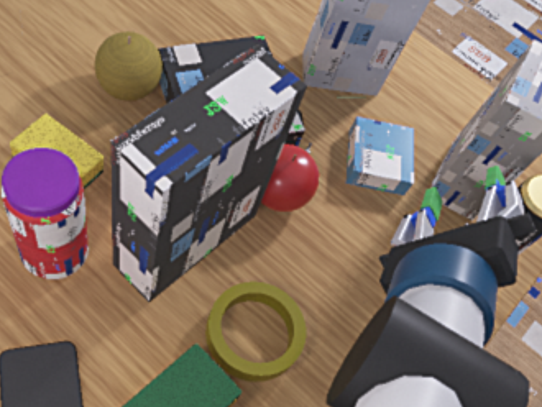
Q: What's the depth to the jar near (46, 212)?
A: 51.5 centimetres.
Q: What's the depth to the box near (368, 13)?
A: 74.6 centimetres.
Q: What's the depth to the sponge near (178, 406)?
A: 54.9 centimetres.
